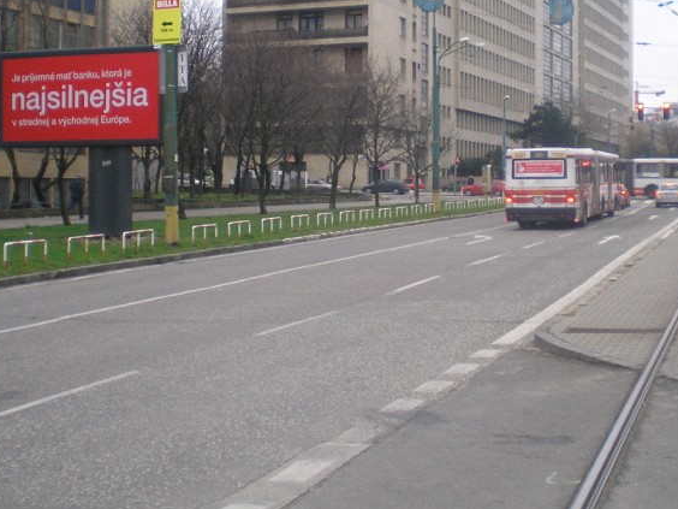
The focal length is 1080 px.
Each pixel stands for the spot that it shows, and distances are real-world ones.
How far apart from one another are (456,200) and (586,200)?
3504 centimetres

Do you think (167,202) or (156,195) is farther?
(156,195)

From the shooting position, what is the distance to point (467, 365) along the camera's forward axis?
10.7 m

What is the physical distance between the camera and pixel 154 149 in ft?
179

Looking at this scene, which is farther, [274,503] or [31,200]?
[31,200]

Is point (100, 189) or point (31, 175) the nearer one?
point (100, 189)

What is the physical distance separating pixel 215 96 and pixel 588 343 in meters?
39.8

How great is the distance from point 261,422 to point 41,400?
213 centimetres

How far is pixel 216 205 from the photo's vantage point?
55.2 m

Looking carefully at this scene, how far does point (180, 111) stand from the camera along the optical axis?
4550 centimetres

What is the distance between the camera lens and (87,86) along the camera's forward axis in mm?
28699

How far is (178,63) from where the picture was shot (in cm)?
2788

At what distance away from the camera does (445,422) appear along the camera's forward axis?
819cm

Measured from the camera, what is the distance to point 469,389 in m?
9.53

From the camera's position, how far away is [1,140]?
30.5m

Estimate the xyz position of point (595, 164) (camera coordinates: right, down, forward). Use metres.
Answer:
(9.81, -3.45, 41.24)

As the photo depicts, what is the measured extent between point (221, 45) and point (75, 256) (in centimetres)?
2814

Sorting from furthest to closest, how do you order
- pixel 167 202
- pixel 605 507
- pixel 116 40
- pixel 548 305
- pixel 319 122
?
1. pixel 319 122
2. pixel 116 40
3. pixel 167 202
4. pixel 548 305
5. pixel 605 507

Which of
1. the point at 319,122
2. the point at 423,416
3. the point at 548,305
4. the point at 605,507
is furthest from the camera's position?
the point at 319,122

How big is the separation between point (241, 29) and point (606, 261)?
143 ft

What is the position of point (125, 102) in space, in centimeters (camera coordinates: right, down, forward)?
(-561, -399, 2829)

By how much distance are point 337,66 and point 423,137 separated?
8.34 metres

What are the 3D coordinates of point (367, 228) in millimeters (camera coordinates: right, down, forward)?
(996, -938, 38125)
